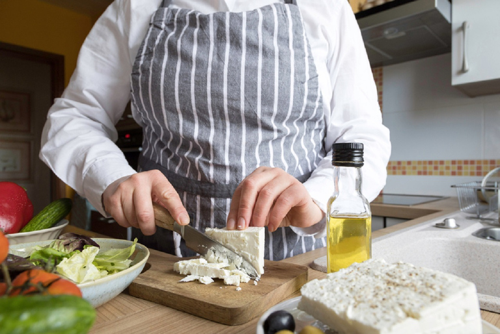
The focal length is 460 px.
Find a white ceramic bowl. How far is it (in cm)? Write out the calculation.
Location: (104, 283)
Opposite edges: (9, 252), (138, 275)
Size in pixels = sqrt((138 - 9)^2 + (275 - 252)^2) = 131 px
Real size: about 17.0 cm
Depth = focal length * real size / size in pixels = 460 * 17.0 / 131 = 59.7 cm
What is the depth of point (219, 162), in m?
0.912
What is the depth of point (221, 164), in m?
0.910
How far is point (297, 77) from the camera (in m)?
0.928
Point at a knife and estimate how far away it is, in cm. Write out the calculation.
Location: (201, 241)
Opposite edges: (153, 208), (257, 274)
Size in pixels = sqrt((257 - 153)^2 + (274 - 208)^2) = 123 px
Real size: about 20.2 cm
Depth = focal length * real size / size in pixels = 460 * 20.2 / 123 = 75.5 cm
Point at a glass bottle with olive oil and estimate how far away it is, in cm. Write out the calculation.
Location: (348, 211)
Opposite edges: (346, 267), (348, 143)
Size in pixels = sqrt((348 - 346)^2 + (267 - 143)^2) = 124 px
Real size: about 18.4 cm
Depth = focal length * real size / size in pixels = 460 * 18.4 / 124 = 68.3 cm
